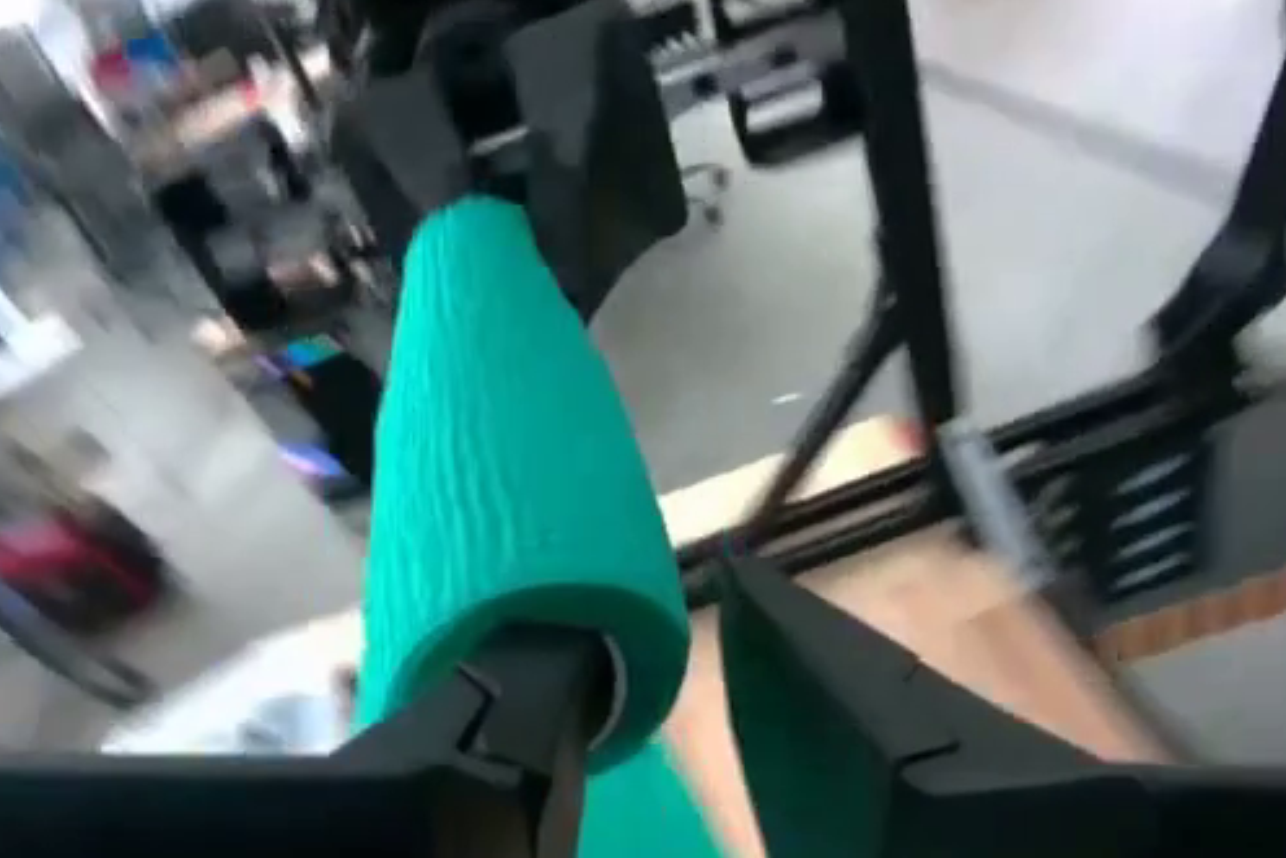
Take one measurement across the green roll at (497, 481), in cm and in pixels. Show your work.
Actual span ≈ 3.8 cm
Edge pixels: (376, 472), (653, 493)
Span in the image = √((653 - 376)² + (493 - 472)²) = 278 px
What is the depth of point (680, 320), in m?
2.818
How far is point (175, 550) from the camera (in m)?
2.650
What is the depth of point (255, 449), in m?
2.995
